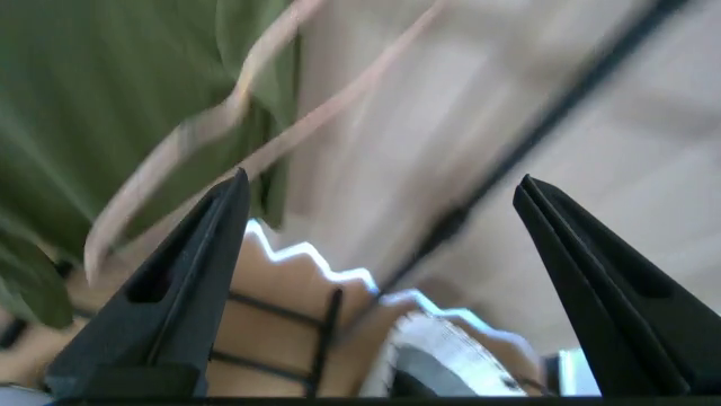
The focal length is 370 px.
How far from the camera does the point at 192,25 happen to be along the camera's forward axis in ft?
1.606

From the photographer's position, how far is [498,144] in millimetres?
647

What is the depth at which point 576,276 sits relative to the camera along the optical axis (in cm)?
12.8

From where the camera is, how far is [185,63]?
1.714 feet

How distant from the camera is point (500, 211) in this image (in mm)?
804

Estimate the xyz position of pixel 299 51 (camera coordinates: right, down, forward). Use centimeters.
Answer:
(-8.8, -22.8, 55.7)

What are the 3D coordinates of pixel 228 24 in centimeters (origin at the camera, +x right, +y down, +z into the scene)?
(-17.3, -23.8, 49.2)

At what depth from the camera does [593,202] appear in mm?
684

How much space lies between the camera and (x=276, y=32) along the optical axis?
0.508 m

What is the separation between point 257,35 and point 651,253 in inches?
32.54

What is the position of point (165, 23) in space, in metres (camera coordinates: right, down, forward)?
(-0.248, -0.230, 0.471)

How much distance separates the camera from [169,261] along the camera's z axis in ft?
0.388

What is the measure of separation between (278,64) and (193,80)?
0.429 feet

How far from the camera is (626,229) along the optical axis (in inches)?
27.67
